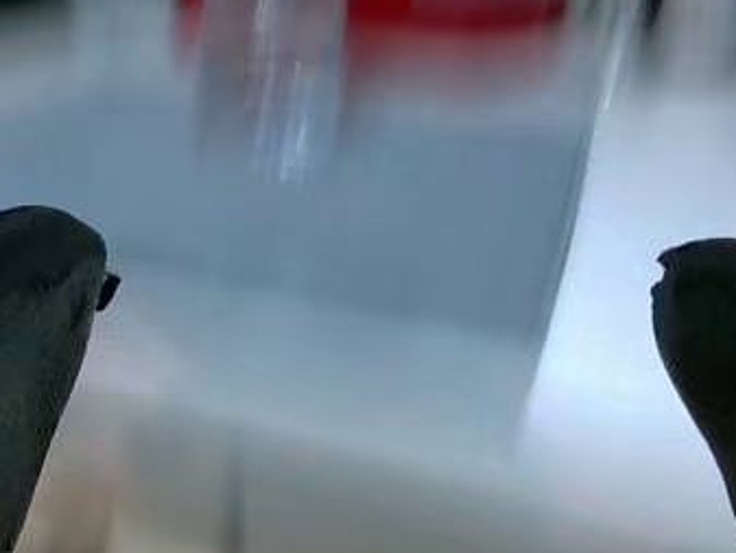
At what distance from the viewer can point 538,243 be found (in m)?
0.260

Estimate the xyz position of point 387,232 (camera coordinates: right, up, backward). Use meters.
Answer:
(0.006, 0.013, -0.257)

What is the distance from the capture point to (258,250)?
240mm

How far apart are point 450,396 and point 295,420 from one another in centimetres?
3.5

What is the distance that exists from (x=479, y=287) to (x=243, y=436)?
0.071m

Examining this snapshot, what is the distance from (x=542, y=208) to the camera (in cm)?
28.7

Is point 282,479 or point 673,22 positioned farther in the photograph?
point 673,22

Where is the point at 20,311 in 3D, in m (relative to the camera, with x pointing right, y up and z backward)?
(-0.031, -0.003, -0.078)

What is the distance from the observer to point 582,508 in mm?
183

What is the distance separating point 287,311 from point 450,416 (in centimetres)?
4.9

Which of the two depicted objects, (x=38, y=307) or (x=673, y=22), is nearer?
(x=38, y=307)

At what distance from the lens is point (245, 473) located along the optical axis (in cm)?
21.9

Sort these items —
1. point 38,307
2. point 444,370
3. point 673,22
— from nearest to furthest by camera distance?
point 38,307, point 444,370, point 673,22

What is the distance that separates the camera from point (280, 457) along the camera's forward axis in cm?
21.0

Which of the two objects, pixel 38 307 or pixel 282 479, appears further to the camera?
pixel 282 479

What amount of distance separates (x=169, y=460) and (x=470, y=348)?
0.083 metres

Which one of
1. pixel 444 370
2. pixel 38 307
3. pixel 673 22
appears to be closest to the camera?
pixel 38 307

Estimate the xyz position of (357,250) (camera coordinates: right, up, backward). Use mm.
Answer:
(-3, 8, -245)

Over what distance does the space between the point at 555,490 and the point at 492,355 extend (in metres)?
0.035

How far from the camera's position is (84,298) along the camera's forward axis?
0.319 feet

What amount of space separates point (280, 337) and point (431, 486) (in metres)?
0.046

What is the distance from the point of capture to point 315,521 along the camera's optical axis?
22.0 centimetres

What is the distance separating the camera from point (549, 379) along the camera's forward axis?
0.656 feet
